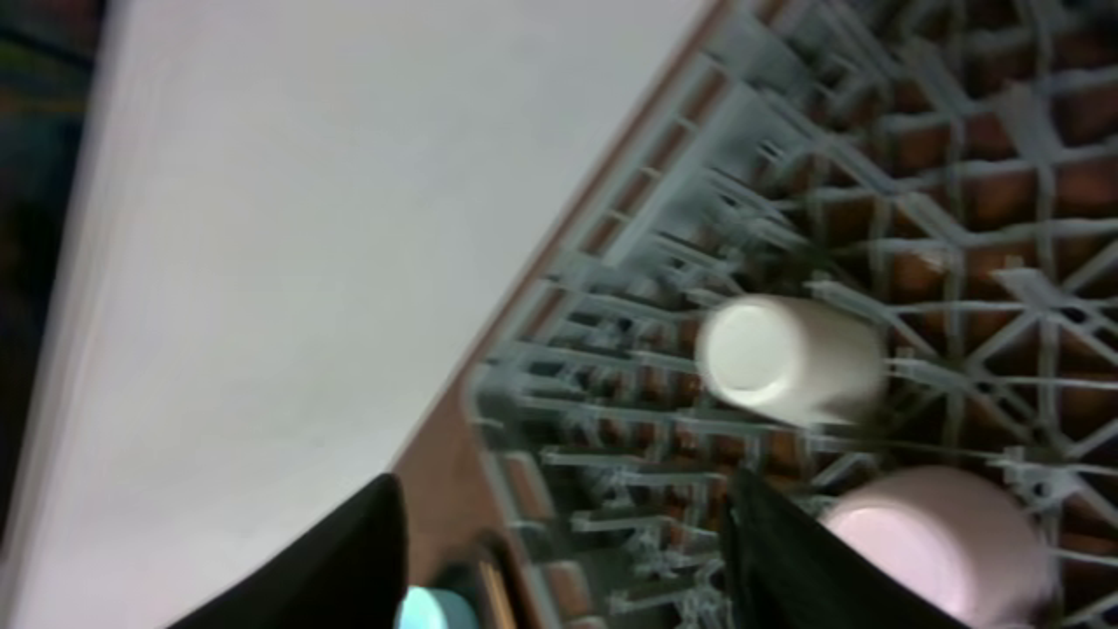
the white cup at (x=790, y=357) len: 4 inches
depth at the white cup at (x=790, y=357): 11 inches
